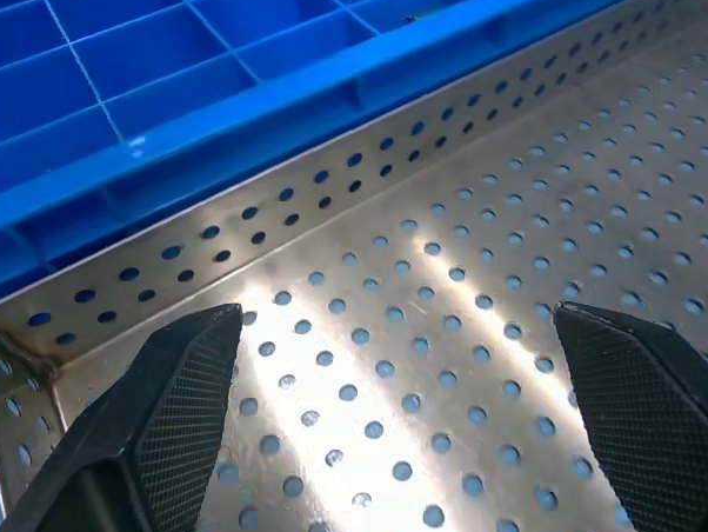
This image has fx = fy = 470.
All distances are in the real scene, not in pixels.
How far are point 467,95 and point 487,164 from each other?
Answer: approx. 4.1cm
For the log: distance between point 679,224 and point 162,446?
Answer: approx. 24.8cm
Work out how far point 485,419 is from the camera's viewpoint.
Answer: approx. 17.5cm
